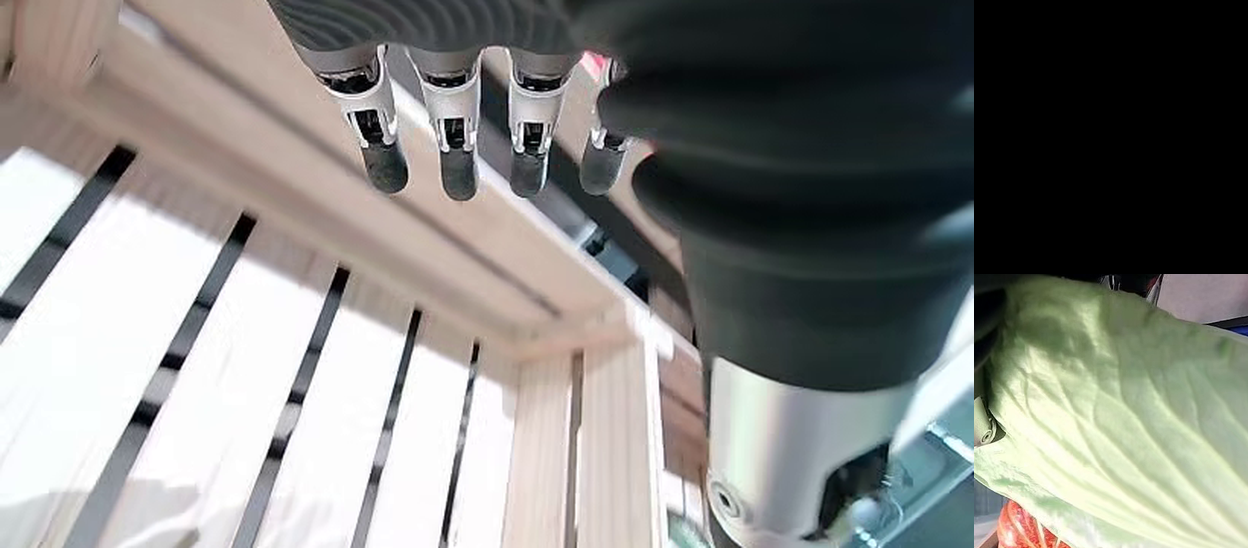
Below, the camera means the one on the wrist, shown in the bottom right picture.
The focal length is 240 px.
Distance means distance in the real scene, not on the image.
* **est. distance the spot at (x=1051, y=335) to the spot at (x=1152, y=342):** 3 cm
* **est. distance the spot at (x=1028, y=349) to the spot at (x=1115, y=473):** 5 cm
* **est. distance the spot at (x=1172, y=477) to the spot at (x=1134, y=365):** 4 cm
* **distance from camera to the spot at (x=1097, y=305):** 8 cm
* **viewer distance to the spot at (x=1134, y=365):** 9 cm
* **the spot at (x=1172, y=477) depth from viewpoint:** 9 cm
* **the spot at (x=1115, y=473) camera distance:** 9 cm
